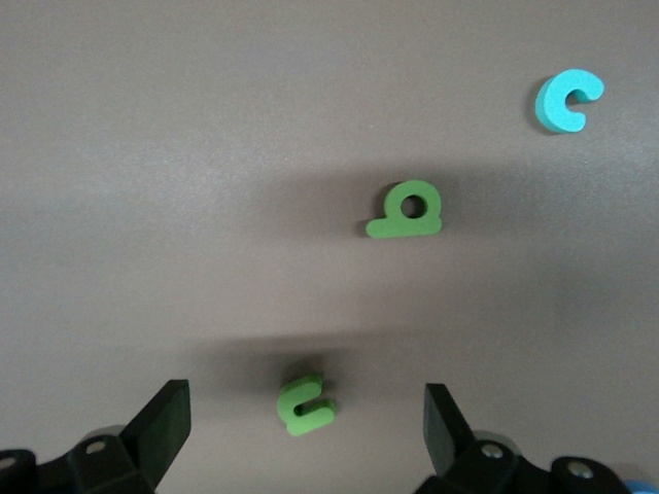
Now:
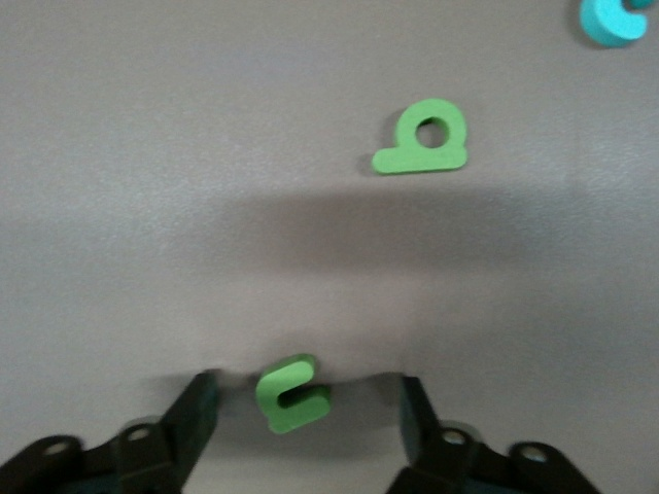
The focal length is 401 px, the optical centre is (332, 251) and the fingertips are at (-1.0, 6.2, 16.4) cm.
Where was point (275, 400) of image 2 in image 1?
[292, 410]
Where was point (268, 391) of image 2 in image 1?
[285, 404]
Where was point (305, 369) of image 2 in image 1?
[315, 388]
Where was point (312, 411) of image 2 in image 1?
[321, 418]
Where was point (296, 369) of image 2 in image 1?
[307, 388]
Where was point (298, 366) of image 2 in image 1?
[309, 386]
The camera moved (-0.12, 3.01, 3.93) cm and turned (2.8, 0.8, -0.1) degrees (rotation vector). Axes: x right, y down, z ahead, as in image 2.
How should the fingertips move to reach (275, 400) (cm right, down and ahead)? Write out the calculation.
Match in image 1: (292, 410)
Lens distortion: small
Corrected for the turn = (292, 410) rotated by (-2.8, -0.8, 0.1) degrees = (285, 433)
Disparity in y = 433 - 400 = 33 px
Pixels from centre = 433 - 251 = 182 px
Depth = (focal length × move down - pixels from centre × move ahead) / disparity = (401 × 3.01 - 182 × 3.93) / 33 = (1207.01 - 715.26) / 33 = 491.75 / 33 = 14.9 cm
Right of the camera = (x - centre x) × depth / focal length = (275 - 332) × 14.9 / 401 = -2.1 cm
Down from the camera = (y - centre y) × depth / focal length = (400 - 251) × 14.9 / 401 = 5.5 cm
Offset = (right, down, depth) - fingertips = (-2.1, 5.5, 14.9) - (-1.0, 6.2, 16.4) = (-1.1, -0.7, -1.5) cm
Is that point where the fingertips would close? yes
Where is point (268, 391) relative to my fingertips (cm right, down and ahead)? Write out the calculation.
Match in image 1: (285, 404)
Lens distortion: small
Corrected for the turn = (285, 404) rotated by (-2.8, -0.8, 0.1) degrees = (278, 427)
Disparity in y = 427 - 391 = 36 px
Pixels from centre = 427 - 251 = 176 px
Depth = (focal length × move down - pixels from centre × move ahead) / disparity = (401 × 3.01 - 176 × 3.93) / 36 = (1207.01 - 691.68) / 36 = 515.33 / 36 = 14.3 cm
Right of the camera = (x - centre x) × depth / focal length = (268 - 332) × 14.3 / 401 = -2.3 cm
Down from the camera = (y - centre y) × depth / focal length = (391 - 251) × 14.3 / 401 = 5.0 cm
Offset = (right, down, depth) - fingertips = (-2.3, 5.0, 14.3) - (-1.0, 6.2, 16.4) = (-1.3, -1.2, -2.1) cm
Is that point where the fingertips would close? maybe
